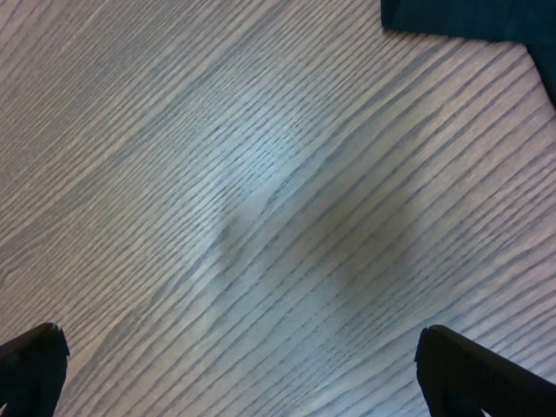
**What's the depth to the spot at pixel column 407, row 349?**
24.7 centimetres

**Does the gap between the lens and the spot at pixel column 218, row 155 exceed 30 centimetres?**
nope

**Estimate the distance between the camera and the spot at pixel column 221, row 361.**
25.7 centimetres

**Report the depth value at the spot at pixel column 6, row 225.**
26.3 centimetres

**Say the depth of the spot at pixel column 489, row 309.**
24.2 centimetres

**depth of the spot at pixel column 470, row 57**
23.5 centimetres

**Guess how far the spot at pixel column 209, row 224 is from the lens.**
25.2 centimetres

